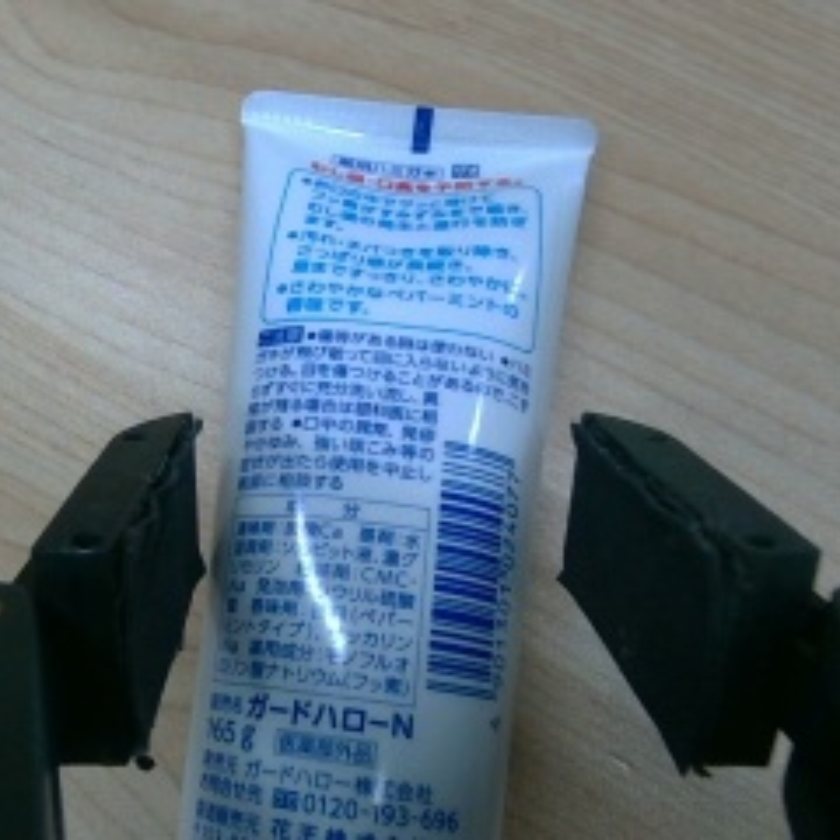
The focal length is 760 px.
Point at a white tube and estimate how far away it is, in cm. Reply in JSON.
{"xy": [386, 404], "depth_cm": 10.4}
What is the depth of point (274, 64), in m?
0.147
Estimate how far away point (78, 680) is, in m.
0.070
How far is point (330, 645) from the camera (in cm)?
9.1
